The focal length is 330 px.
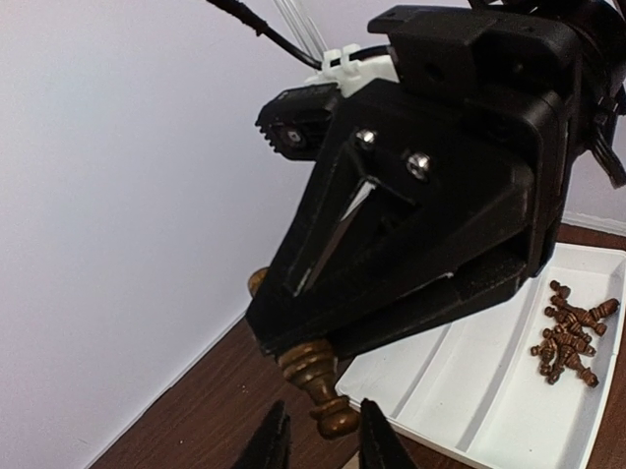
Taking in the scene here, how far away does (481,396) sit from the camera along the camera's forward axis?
282 mm

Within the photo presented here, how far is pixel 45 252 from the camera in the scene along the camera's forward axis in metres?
0.42

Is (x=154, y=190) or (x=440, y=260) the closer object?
(x=440, y=260)

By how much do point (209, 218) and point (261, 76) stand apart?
28.3 centimetres

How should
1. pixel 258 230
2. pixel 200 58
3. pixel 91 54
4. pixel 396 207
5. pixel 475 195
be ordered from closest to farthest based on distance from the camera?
pixel 475 195, pixel 396 207, pixel 91 54, pixel 200 58, pixel 258 230

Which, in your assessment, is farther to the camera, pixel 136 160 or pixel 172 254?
pixel 172 254

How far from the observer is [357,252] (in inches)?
4.51

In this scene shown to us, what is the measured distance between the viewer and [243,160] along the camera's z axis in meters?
0.59

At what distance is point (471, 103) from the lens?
2.61 inches

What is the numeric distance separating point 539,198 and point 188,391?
1.945ft

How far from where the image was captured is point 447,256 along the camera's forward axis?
0.236ft

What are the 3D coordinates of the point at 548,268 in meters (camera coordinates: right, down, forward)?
(0.296, 0.041, 0.342)

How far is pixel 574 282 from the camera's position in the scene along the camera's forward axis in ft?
1.02

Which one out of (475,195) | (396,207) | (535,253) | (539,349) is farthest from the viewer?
(539,349)

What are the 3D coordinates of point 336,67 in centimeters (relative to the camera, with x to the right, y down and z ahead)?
(1.0, -7.7, 14.0)

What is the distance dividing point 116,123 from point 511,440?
667mm

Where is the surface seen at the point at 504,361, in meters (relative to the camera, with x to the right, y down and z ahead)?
(0.205, 0.135, 0.297)

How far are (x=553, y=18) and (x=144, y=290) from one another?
61.4 centimetres

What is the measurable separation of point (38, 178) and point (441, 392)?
636 mm

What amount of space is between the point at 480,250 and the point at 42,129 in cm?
58.9

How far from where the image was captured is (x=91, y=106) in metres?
0.42

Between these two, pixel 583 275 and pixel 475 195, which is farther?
pixel 583 275

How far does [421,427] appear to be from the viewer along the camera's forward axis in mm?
291
